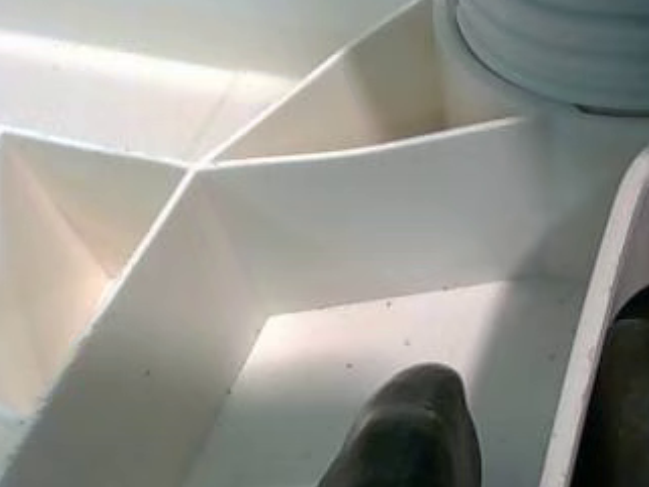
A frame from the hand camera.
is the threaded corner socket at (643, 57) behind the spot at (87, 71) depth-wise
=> No.
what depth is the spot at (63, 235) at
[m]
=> 0.131 m.
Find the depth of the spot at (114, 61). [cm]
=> 18.8 cm.
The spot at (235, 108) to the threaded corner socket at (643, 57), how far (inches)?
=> 4.1 in.
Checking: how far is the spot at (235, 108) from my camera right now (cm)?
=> 17.5 cm.
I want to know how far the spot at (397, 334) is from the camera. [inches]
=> 5.1 in.
